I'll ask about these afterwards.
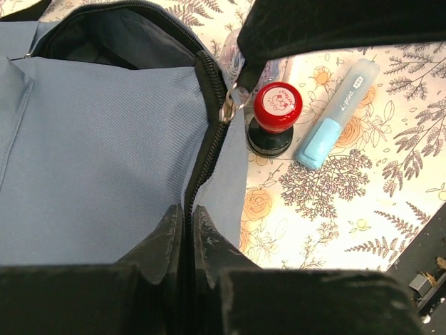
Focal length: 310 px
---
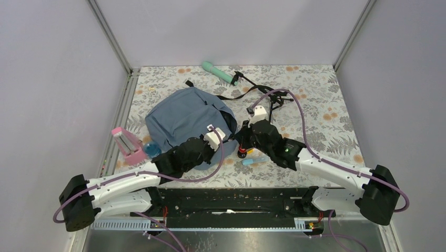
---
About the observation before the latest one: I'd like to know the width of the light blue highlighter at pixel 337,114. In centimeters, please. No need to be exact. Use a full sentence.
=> From the image, the width of the light blue highlighter at pixel 337,114 is estimated at 2 cm.
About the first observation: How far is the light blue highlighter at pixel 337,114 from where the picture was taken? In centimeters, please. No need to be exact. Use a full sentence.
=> The z-distance from the camera to the light blue highlighter at pixel 337,114 is 27 cm.
